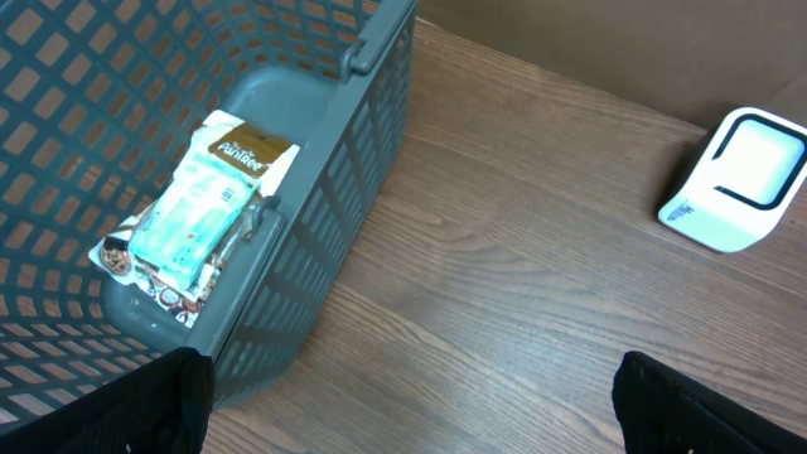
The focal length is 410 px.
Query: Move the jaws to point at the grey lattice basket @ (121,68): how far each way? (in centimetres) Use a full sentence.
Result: Centering the claw on the grey lattice basket @ (121,68) means moving it 26.4 cm left and 3.9 cm up.
